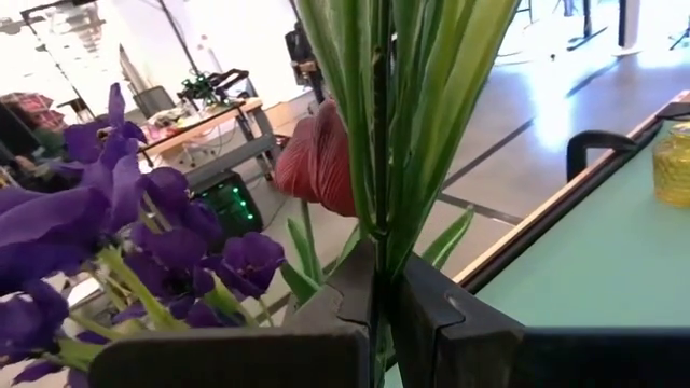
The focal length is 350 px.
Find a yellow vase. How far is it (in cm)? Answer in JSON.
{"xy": [672, 149], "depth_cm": 43.8}
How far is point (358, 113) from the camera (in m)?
0.08
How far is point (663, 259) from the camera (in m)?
0.40
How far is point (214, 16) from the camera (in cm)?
343.5
